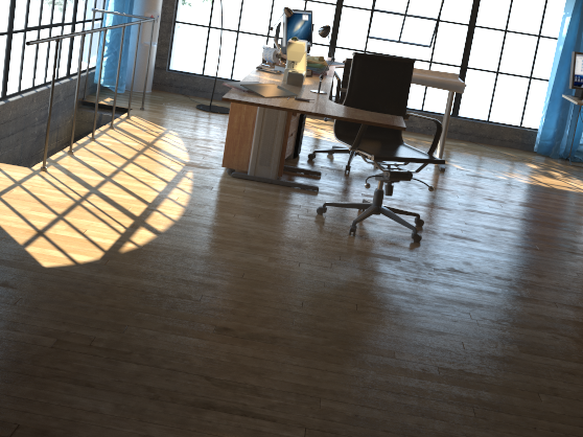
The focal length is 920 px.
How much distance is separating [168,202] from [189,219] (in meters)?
0.32

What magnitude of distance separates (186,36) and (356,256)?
20.8m

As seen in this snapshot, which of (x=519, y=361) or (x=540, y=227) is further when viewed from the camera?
(x=540, y=227)

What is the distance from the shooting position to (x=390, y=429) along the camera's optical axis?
314 centimetres

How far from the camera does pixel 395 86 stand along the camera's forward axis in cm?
567

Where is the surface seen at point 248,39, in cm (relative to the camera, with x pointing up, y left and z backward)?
(456, 110, -2320)

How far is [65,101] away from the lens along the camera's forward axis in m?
7.92

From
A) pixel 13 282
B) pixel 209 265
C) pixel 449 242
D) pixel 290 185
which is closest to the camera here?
pixel 13 282

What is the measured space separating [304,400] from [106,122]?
5.53 meters

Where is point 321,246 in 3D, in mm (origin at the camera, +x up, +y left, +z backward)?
(-147, -160, -5050)

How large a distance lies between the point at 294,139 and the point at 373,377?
3.81 meters

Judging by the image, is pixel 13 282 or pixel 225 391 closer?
pixel 225 391

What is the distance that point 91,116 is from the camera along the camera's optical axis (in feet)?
27.1

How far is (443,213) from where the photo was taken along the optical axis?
6.24 m

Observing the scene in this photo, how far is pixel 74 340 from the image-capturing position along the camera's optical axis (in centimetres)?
339

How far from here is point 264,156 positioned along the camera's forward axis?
6.24m

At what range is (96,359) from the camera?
3.27 m

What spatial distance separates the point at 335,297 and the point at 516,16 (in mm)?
16748

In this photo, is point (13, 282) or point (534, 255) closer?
point (13, 282)

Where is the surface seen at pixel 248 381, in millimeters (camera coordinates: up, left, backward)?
(-570, 154, -3307)

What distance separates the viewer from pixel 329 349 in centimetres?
370

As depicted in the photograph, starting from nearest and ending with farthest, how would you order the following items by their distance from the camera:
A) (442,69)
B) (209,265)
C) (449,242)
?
(209,265) → (449,242) → (442,69)

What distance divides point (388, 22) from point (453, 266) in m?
17.0
